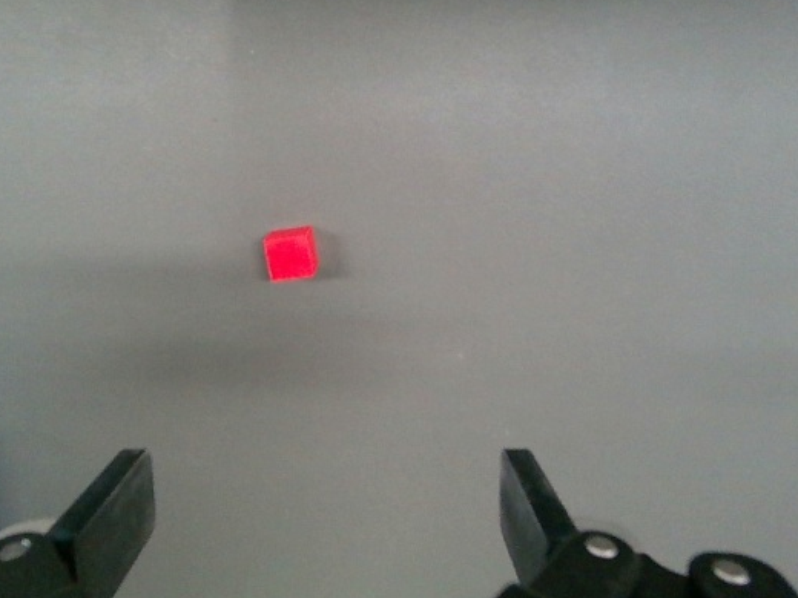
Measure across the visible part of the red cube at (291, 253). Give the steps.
Physical size ~ 4.0 cm
Opposite edges: (266, 257), (317, 250)
Apparent size = sqrt((317 - 266)**2 + (257 - 250)**2) = 51 px
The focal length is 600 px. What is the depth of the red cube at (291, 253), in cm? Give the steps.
Depth = focal length * physical size / apparent size = 600 * 4.0 / 51 = 47.1 cm
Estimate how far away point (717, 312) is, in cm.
50.3
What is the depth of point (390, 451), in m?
0.55
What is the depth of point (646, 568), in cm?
10.4
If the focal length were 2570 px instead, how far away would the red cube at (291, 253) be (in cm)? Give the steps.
Depth = focal length * physical size / apparent size = 2570 * 4.0 / 51 = 201.6 cm
